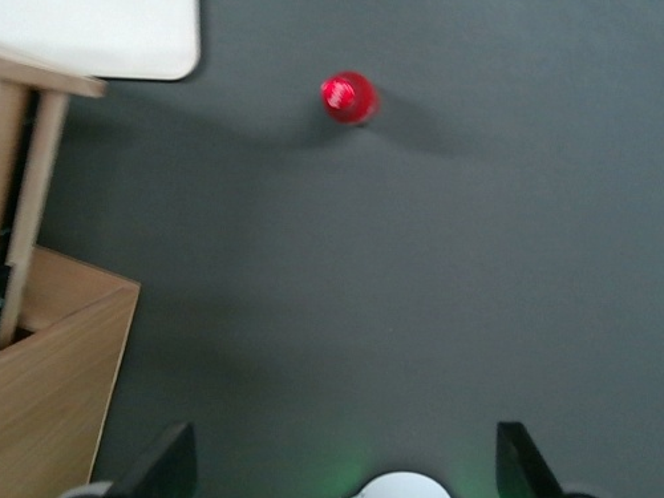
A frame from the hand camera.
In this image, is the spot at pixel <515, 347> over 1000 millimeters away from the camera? no
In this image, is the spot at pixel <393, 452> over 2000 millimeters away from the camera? no
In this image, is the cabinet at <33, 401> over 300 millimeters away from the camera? yes
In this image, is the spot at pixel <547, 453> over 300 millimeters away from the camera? yes
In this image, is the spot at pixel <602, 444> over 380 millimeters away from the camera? yes
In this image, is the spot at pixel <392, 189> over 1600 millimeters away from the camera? no
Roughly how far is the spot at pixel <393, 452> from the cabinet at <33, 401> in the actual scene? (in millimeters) 446
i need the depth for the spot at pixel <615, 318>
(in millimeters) 628
